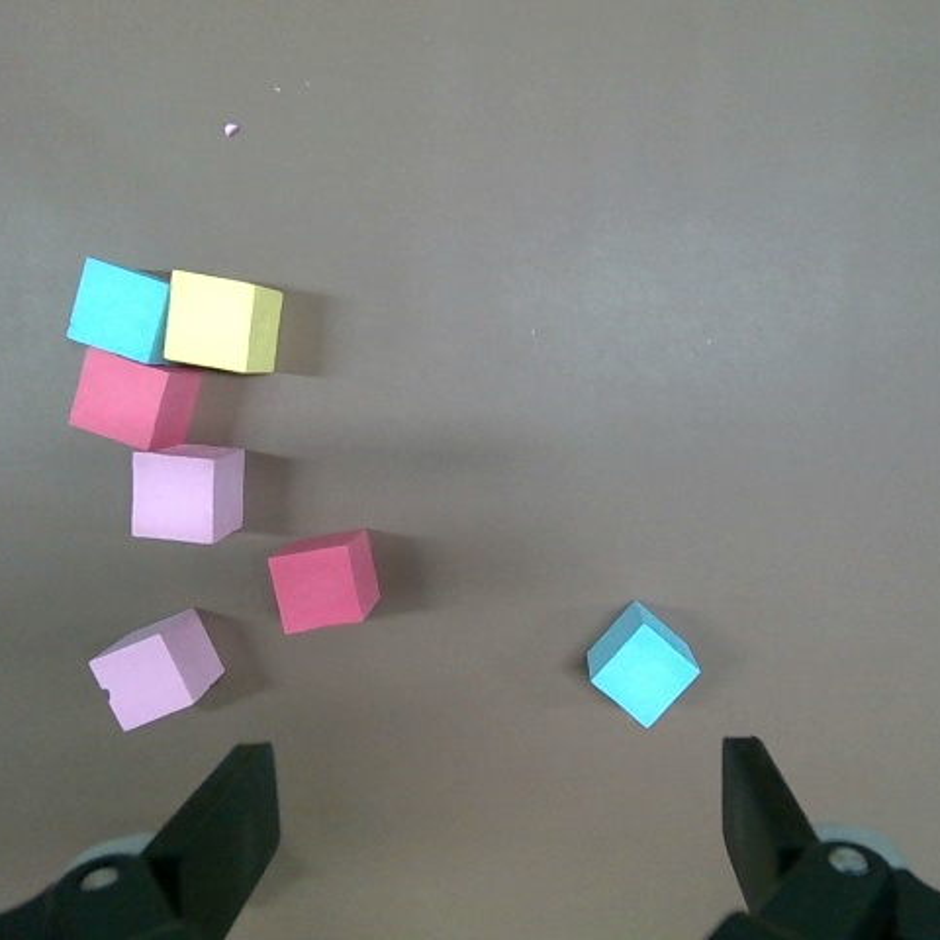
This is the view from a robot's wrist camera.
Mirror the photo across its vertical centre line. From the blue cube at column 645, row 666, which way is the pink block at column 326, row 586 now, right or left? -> Right.
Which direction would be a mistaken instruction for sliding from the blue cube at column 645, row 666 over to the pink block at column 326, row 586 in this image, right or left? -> Right.
